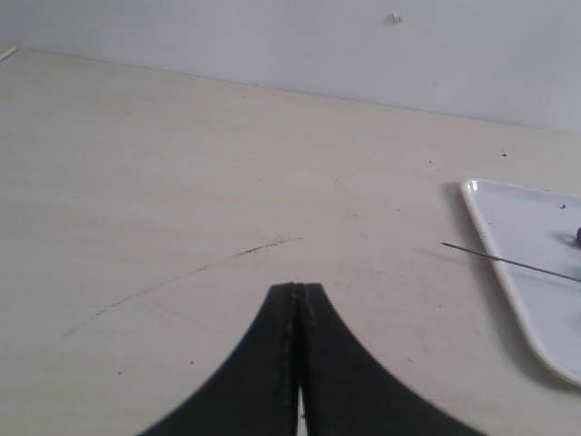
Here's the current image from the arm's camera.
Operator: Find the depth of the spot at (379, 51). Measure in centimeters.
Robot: 63.1 cm
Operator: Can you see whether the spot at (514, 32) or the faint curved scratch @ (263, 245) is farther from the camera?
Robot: the spot at (514, 32)
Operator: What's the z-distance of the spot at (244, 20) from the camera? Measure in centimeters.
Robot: 60.3 cm
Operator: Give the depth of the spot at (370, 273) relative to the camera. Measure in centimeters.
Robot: 37.9 cm
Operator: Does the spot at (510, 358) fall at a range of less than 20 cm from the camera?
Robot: no
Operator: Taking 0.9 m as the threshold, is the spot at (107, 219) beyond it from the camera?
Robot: no
